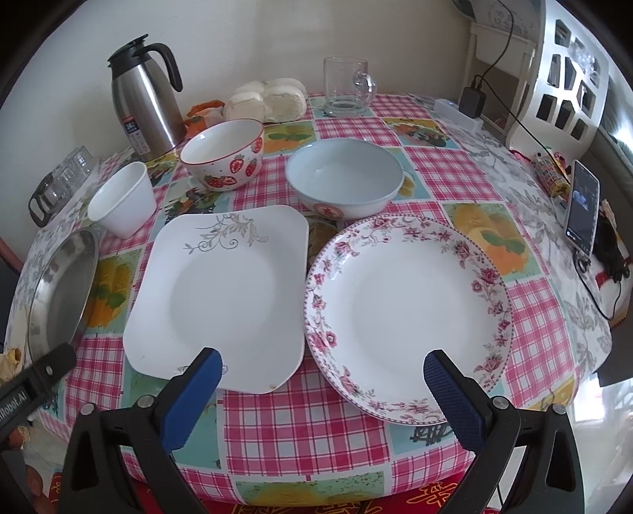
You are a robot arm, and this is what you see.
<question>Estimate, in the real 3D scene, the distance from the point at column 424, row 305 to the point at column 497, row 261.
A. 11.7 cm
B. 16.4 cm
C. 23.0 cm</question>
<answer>A. 11.7 cm</answer>
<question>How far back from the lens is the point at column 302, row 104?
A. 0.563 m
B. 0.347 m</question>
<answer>B. 0.347 m</answer>
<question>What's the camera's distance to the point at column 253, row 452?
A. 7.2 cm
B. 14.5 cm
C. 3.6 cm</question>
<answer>B. 14.5 cm</answer>
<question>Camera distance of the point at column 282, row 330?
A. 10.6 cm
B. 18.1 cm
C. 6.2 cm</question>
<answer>B. 18.1 cm</answer>
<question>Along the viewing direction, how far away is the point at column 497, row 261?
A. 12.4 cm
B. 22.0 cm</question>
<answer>B. 22.0 cm</answer>
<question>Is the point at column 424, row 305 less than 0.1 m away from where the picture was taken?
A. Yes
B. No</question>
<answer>B. No</answer>
